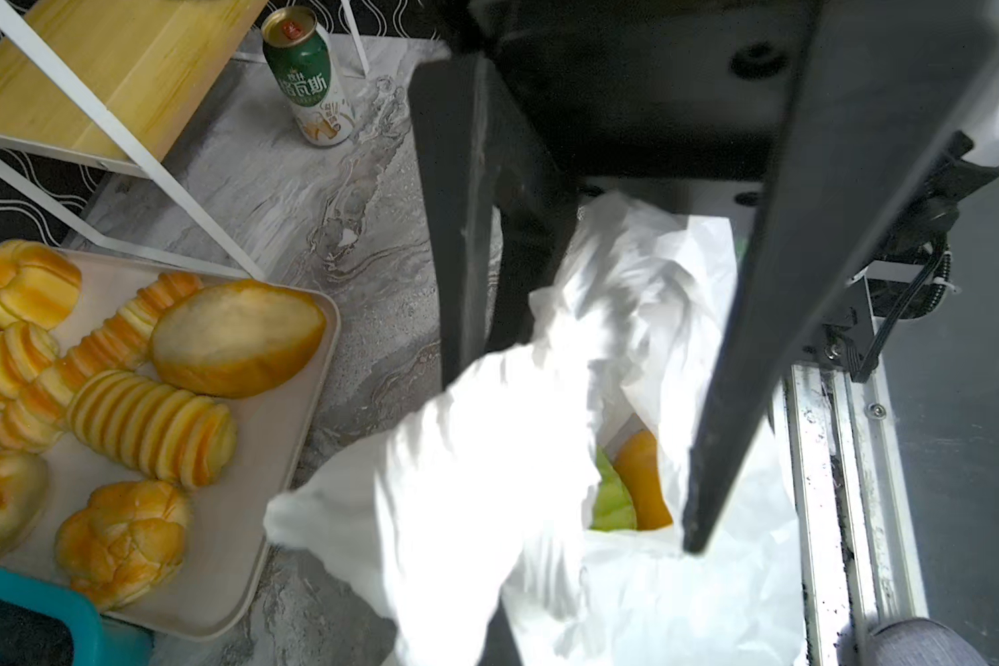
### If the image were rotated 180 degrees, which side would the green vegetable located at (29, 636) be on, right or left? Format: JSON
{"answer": "right"}

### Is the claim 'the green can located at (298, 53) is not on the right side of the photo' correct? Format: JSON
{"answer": "yes"}

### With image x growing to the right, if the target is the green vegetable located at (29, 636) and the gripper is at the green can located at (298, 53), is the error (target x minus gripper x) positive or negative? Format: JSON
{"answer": "negative"}

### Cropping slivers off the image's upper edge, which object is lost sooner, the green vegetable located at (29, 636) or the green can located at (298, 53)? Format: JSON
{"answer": "the green can"}

